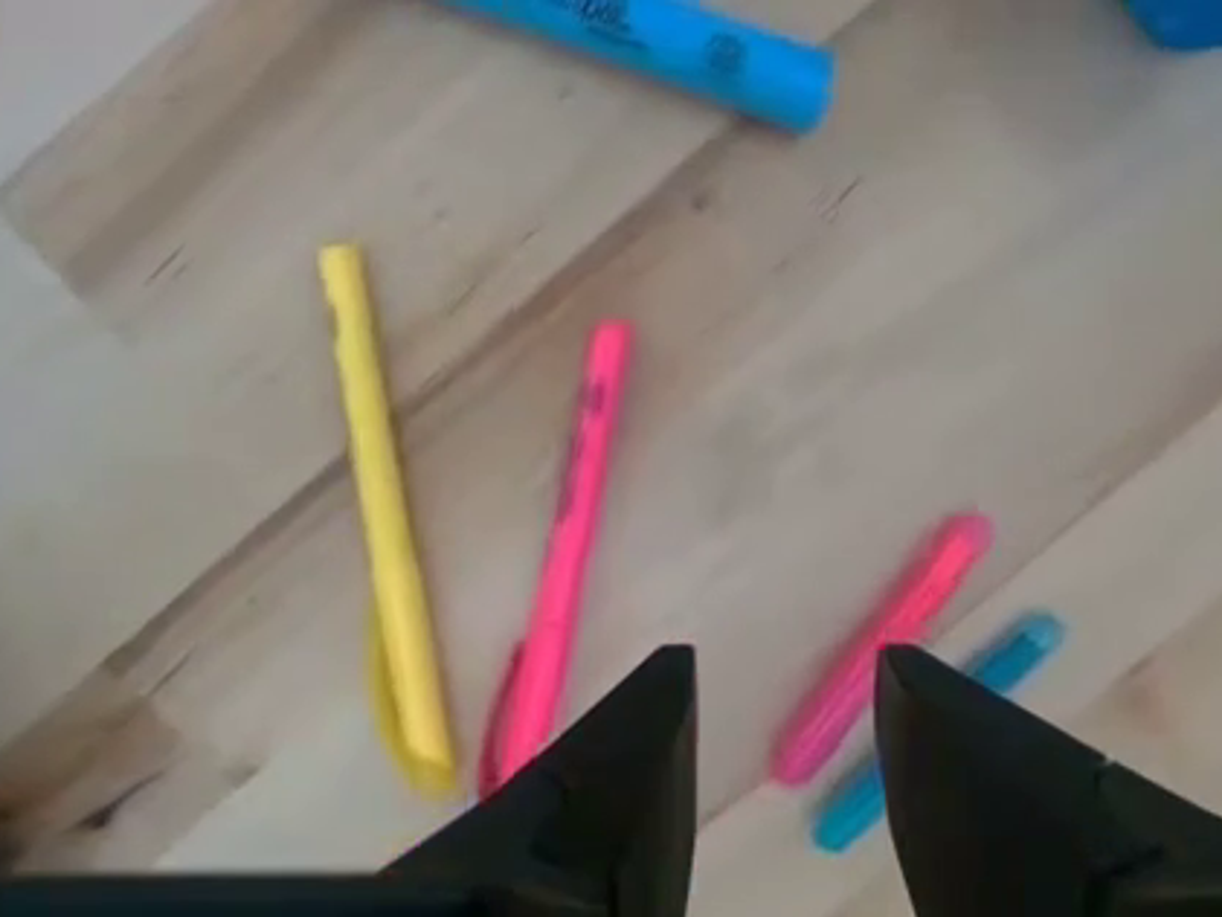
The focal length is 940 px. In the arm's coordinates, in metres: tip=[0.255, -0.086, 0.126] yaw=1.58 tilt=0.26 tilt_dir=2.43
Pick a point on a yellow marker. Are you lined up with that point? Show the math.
Yellow marker: at (387, 509)
Where the gripper would land: (656, 528)
Offset right in the picture ≈ -0.066 m
Offset up in the picture ≈ 0.008 m
Picture right, in the arm's axes = (cos(yaw), sin(yaw)) = (cos(1.58), sin(1.58)) = (-0.009, 1.000)
Picture up, in the arm's axes = (-sin(yaw), cos(yaw)) = (-1.000, -0.009)
Move = offset right * picture right + offset up * picture up = -0.066 * (-0.009, 1.000) + 0.008 * (-1.000, -0.009) = (-0.007, -0.066) m
Target = tip + move = (0.255, -0.086) + (-0.007, -0.066) = (0.248, -0.152) m
Length of the move = sqrt((-0.007)^2 + (-0.066)^2) = 0.066 m
Lined up (within 0.02 m)? 0.066 >= 0.02, so no
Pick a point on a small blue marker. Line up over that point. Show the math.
Small blue marker: at (1014, 654)
Where the gripper would land: (656, 528)
Offset right in the picture ≈ 0.097 m
Offset up in the picture ≈ -0.037 m
Picture right, in the arm's axes = (cos(yaw), sin(yaw)) = (cos(1.58), sin(1.58)) = (-0.009, 1.000)
Picture up, in the arm's axes = (-sin(yaw), cos(yaw)) = (-1.000, -0.009)
Move = offset right * picture right + offset up * picture up = 0.097 * (-0.009, 1.000) + (-0.037) * (-1.000, -0.009) = (0.036, 0.097) m
Target = tip + move = (0.255, -0.086) + (0.036, 0.097) = (0.291, 0.011) m
Length of the move = sqrt(0.036^2 + 0.097^2) = 0.103 m
Already lined up (within 0.02 m)? 0.103 >= 0.02, so no
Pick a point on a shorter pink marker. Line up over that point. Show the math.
Shorter pink marker: at (927, 578)
Where the gripper would land: (656, 528)
Offset right in the picture ≈ 0.070 m
Offset up in the picture ≈ -0.015 m
Picture right, in the arm's axes = (cos(yaw), sin(yaw)) = (cos(1.58), sin(1.58)) = (-0.009, 1.000)
Picture up, in the arm's axes = (-sin(yaw), cos(yaw)) = (-1.000, -0.009)
Move = offset right * picture right + offset up * picture up = 0.070 * (-0.009, 1.000) + (-0.015) * (-1.000, -0.009) = (0.014, 0.070) m
Target = tip + move = (0.255, -0.086) + (0.014, 0.070) = (0.269, -0.016) m
Length of the move = sqrt(0.014^2 + 0.070^2) = 0.071 m
Already lined up (within 0.02 m)? 0.071 >= 0.02, so no
